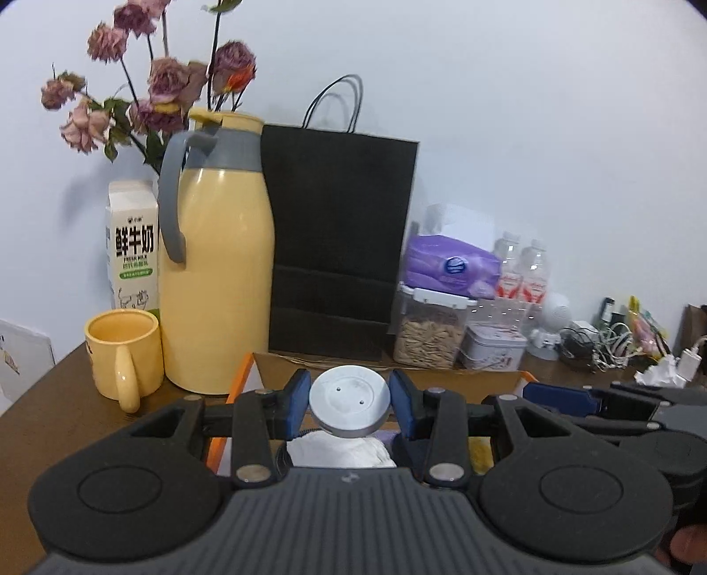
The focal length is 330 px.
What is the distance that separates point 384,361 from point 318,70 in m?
0.498

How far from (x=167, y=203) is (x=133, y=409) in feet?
0.671

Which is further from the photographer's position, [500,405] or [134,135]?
[134,135]

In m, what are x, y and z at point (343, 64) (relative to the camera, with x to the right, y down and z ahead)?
(-0.013, -0.397, 0.466)

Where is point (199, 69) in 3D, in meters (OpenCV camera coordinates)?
(-0.183, -0.273, 0.298)

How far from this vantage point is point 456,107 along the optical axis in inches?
19.58

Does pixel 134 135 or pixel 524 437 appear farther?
pixel 134 135

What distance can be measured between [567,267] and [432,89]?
0.457m

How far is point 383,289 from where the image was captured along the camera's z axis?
18.63 inches

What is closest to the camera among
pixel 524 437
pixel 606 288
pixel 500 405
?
pixel 524 437

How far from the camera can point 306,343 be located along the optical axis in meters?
0.492

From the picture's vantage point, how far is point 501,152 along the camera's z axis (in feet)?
1.721

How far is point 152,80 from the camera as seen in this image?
0.273m

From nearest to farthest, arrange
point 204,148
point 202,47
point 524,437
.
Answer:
point 524,437 → point 204,148 → point 202,47

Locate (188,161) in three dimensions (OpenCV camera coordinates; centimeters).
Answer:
(-17.6, -14.4, 30.3)

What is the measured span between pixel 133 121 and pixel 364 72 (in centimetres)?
38.3

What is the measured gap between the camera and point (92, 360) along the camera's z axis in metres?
0.275

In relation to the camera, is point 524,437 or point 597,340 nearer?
point 524,437

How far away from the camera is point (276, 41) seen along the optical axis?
443 millimetres

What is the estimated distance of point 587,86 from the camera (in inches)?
18.59

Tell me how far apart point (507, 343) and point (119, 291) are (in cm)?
59.4

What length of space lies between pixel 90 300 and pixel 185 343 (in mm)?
460

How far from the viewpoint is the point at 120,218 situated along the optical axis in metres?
0.351
